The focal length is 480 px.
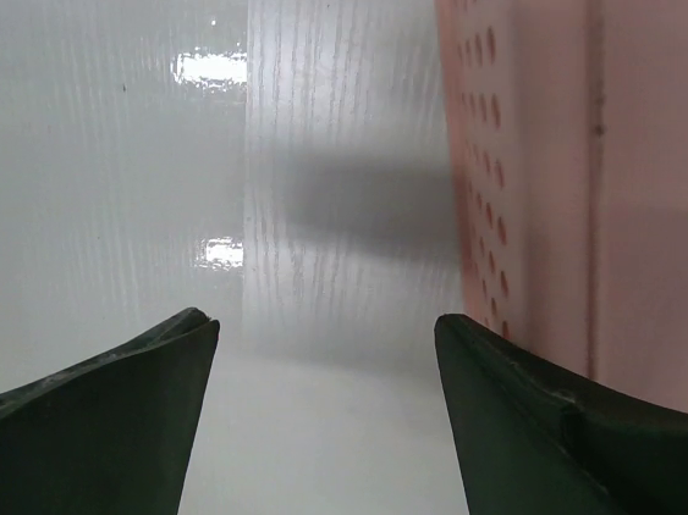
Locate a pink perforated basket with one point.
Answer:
(579, 151)

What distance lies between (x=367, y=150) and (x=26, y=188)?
13.8 centimetres

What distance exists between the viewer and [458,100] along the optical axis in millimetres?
159

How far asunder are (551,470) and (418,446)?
152 millimetres

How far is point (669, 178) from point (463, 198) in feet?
0.219

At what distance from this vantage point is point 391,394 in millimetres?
209

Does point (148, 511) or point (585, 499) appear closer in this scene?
point (585, 499)

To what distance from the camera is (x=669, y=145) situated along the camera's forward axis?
0.522 feet

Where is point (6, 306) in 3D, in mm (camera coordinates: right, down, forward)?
(-151, 22, 211)

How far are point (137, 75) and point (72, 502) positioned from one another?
0.482ft

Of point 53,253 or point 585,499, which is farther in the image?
point 53,253

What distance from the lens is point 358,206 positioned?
0.586 feet

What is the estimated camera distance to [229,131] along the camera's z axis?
17.5cm

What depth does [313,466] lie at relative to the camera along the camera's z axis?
23.0 centimetres

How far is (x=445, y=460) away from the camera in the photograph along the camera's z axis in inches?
8.67

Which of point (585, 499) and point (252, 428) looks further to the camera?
point (252, 428)

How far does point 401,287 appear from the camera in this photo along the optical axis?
18.9 cm

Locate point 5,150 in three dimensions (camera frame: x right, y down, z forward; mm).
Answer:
(-132, -42, 184)
